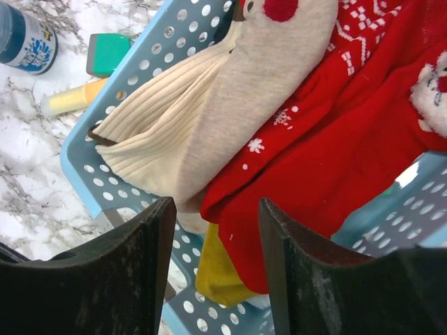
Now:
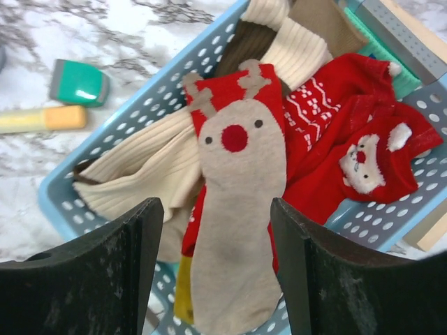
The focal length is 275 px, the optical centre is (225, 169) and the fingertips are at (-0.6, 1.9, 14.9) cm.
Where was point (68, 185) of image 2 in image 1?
[91, 148]
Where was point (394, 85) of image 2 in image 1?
out of view
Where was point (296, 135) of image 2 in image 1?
[329, 55]
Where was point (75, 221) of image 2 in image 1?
[95, 184]
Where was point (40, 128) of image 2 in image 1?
[84, 104]
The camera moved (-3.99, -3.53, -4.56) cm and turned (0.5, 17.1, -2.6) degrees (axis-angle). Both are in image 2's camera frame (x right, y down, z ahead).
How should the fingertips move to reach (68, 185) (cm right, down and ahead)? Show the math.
In image 1: (91, 148)
Lens distortion: small
With the camera's turn undone = (91, 148) rotated by (-0.5, -17.1, 2.6) degrees = (-30, 136)
Parallax in x = -30 - 68 = -98 px
Pixels from centre = -30 - 225 = -255 px
Depth = (focal length * move right - pixels from centre * move ahead) / parallax = (275 * (-3.99) - (-255) * (-4.56)) / (-98) = (-1097.25 - 1162.8) / (-98) = -2260.05 / (-98) = 23.1 cm
Right of the camera = (x - centre x) * depth / focal length = (68 - 225) * 23.1 / 275 = -13.2 cm
Down from the camera = (y - centre y) * depth / focal length = (185 - 169) * 23.1 / 275 = 1.3 cm
Offset = (right, down, depth) - fingertips = (-13.2, 1.3, 23.1) - (-0.6, 1.9, 14.9) = (-12.6, -0.6, 8.2) cm
Between the fingers? no
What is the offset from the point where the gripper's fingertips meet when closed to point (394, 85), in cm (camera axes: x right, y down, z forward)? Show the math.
In image 1: out of view, so can't triangulate
Depth by eye ≈ 22.1 cm
Right of the camera ≈ 13.8 cm
Down from the camera ≈ -6.9 cm
Offset = (right, down, depth) - fingertips = (13.8, -6.9, 22.1) - (-0.6, 1.9, 14.9) = (14.4, -8.8, 7.2) cm
Between the fingers? no
